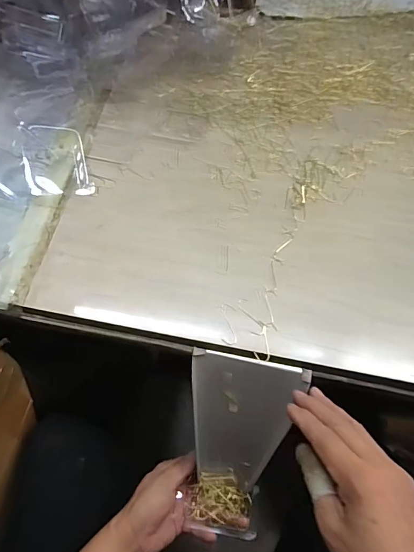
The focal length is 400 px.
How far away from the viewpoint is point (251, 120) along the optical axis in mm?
551

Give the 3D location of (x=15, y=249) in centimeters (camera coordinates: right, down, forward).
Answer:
(-21.5, -3.0, 42.9)

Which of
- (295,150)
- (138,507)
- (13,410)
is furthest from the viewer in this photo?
(295,150)

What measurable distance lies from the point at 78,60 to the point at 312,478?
53.6cm

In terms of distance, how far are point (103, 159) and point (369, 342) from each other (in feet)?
1.23

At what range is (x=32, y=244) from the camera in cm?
43.2

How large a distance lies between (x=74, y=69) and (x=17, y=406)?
433 millimetres

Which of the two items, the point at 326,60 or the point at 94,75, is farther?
the point at 326,60

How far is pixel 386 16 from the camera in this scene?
0.69 meters

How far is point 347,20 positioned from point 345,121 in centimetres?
23.7

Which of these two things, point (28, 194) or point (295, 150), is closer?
point (28, 194)

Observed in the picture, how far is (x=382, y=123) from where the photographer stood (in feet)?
1.85

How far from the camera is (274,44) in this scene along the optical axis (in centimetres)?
63.3

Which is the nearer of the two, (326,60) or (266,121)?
(266,121)

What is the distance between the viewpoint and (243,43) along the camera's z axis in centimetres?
62.5

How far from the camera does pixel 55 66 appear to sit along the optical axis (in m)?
0.50

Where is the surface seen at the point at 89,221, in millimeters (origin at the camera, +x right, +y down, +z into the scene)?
(-136, -62, 452)

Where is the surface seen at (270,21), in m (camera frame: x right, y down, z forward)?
(0.098, -0.403, 0.653)

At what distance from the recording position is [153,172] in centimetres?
49.6

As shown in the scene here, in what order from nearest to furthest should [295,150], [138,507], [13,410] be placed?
[138,507]
[13,410]
[295,150]

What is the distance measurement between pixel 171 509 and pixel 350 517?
23.0cm

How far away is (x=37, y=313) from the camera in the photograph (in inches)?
15.82

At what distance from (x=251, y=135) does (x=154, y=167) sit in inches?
5.45
